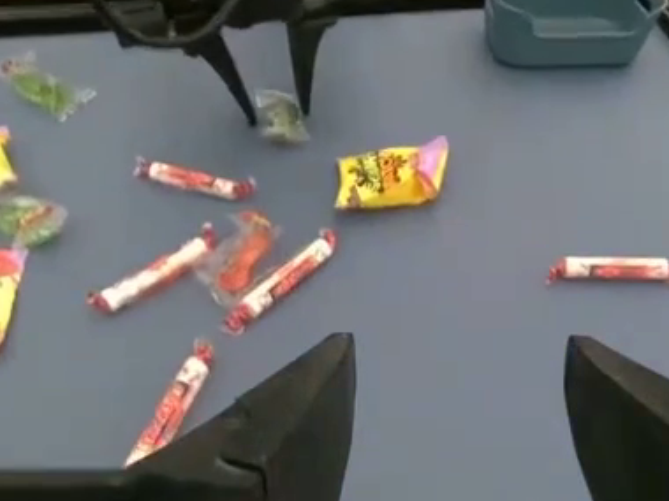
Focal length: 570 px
How far apart, point to point, are point (x=527, y=0) and point (x=492, y=368)?
[1] 0.263 meters
[2] 0.410 meters
[3] 0.168 meters
[4] 0.108 meters
Answer: 2
Please report the distance between the lens and point (x=293, y=301).
[1] 0.208 meters
[2] 0.325 meters
Answer: 2
Under 0.4 meters from the camera, point (x=539, y=410)?
[1] No
[2] Yes
Answer: 2
Looking at this photo, is point (x=102, y=348) farther from the camera than point (x=527, y=0)?
[1] No
[2] Yes
Answer: 1
point (x=534, y=83) or point (x=492, y=368) nearer to camera
[1] point (x=534, y=83)
[2] point (x=492, y=368)
Answer: 2
Estimate the real-world distance between point (x=534, y=83) and point (x=539, y=410).
[1] 0.316 meters
[2] 0.074 meters
[3] 0.153 meters
Answer: 1
Need depth of point (x=338, y=88) from the camera.
[1] 0.212 meters
[2] 0.319 meters
[3] 0.480 meters
Answer: 3
